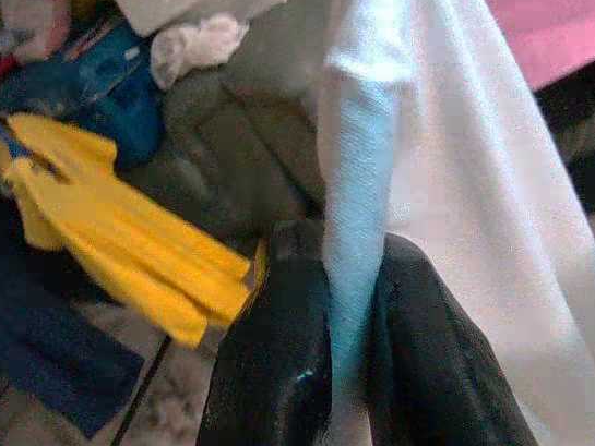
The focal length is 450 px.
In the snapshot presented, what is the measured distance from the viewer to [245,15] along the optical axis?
3.327ft

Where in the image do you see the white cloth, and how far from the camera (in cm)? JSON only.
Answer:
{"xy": [436, 177], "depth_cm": 10.7}

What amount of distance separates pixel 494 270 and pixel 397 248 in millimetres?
49

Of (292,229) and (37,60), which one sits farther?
(37,60)

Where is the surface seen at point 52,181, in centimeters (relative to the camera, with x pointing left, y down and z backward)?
(36.5, -6.2, -66.3)

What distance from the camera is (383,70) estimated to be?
6.8 centimetres

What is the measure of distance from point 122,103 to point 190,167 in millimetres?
211

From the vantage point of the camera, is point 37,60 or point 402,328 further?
point 37,60

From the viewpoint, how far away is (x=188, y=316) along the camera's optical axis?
2.236 feet

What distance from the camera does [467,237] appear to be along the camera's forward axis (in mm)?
110

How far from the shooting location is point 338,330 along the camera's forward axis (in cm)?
7.0

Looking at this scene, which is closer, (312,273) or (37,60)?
(312,273)

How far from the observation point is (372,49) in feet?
0.225

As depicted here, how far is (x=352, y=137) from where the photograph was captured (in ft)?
0.220

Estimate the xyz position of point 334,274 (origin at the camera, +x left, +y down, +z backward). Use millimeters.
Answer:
(-6, 8, -69)

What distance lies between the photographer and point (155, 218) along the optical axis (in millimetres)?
855

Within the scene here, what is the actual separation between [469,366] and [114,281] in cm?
64.8

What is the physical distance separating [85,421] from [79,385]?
0.043m
